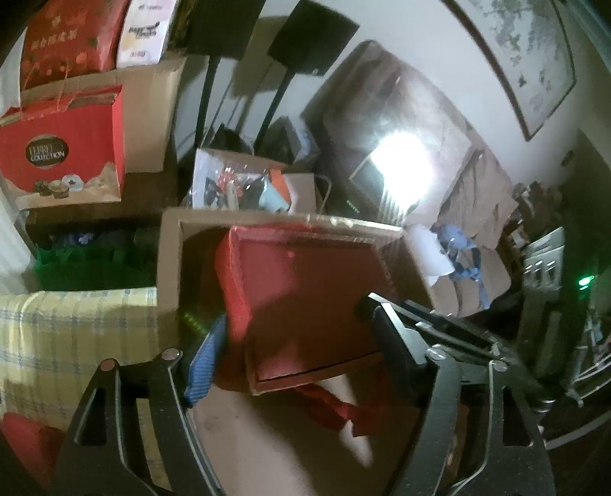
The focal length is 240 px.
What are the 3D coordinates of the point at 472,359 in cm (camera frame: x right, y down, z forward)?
(8.4, 5.6, 8.5)

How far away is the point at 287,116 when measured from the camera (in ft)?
2.69

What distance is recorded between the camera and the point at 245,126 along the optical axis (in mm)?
828

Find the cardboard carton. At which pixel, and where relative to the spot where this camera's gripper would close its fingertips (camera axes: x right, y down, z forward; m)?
(170, 267), offset (-0.074, -0.023, -0.015)

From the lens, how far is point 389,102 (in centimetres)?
61.9

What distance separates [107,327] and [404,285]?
0.30 metres

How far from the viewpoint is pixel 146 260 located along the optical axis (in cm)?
46.9

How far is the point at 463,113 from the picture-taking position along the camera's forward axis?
0.90m

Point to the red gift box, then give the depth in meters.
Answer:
(306, 301), 0.132 meters

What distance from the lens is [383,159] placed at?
17.70 inches

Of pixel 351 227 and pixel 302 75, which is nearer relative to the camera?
pixel 351 227

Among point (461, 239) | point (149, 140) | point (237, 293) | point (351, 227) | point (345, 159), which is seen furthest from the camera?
point (461, 239)

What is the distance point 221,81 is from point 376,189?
2.109ft

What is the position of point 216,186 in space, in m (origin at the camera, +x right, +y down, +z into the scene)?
(-0.193, -0.132, 0.483)

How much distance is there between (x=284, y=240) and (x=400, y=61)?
84.1 centimetres

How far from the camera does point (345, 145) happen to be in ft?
2.27

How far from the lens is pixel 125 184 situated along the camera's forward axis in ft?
1.37

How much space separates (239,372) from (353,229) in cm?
15.1

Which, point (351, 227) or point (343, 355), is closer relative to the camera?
point (343, 355)
